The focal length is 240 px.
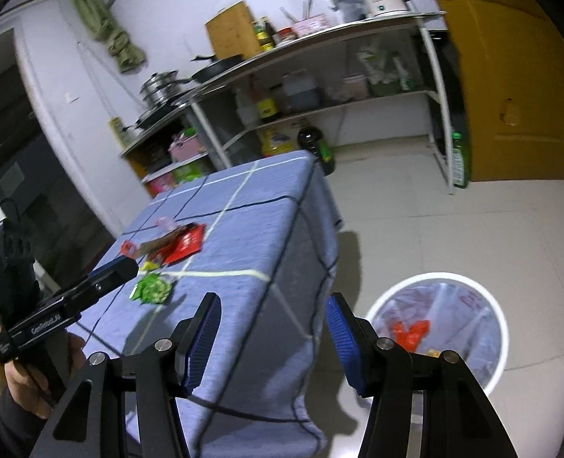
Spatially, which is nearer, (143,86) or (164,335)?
(164,335)

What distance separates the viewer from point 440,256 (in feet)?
2.071

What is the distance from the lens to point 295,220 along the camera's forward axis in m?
0.358

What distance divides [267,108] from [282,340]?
1163 mm

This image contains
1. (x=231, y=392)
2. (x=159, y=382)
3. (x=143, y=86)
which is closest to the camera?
(x=159, y=382)

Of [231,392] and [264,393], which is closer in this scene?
[231,392]

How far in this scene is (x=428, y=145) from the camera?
109.6 centimetres

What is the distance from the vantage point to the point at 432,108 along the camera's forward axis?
872mm

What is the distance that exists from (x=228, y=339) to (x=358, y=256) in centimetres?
64.5

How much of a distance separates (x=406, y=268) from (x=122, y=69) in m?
2.081

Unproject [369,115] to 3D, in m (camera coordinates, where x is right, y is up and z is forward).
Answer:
(0.482, 0.625, 1.139)

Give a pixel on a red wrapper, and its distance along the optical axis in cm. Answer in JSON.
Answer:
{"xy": [411, 331], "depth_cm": 35.2}

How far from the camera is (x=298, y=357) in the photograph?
11.76 inches

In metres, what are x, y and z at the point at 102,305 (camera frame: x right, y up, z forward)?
(-0.358, -0.149, 0.357)

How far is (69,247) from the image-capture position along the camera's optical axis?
2.189m

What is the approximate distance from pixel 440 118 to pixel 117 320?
1289 millimetres

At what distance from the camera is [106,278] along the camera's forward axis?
141 millimetres

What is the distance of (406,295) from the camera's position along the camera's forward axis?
35.0 cm
